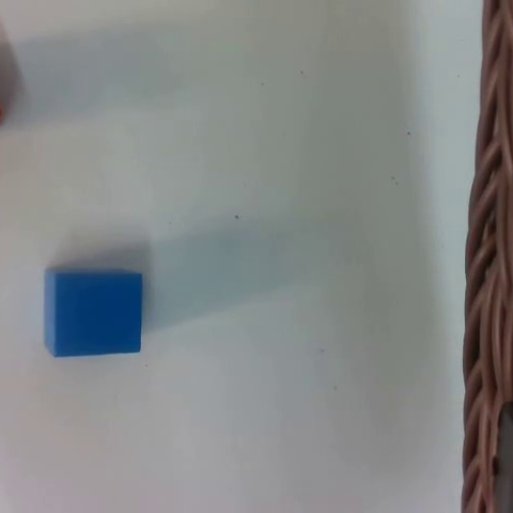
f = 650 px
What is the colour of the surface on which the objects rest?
The surface is white or off-white.
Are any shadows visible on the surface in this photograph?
Yes, soft shadows are visible on the surface.
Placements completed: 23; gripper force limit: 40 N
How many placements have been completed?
A total of 23 placements have been completed.
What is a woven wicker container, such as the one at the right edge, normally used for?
Holding or carrying items
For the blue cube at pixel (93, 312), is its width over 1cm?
yes
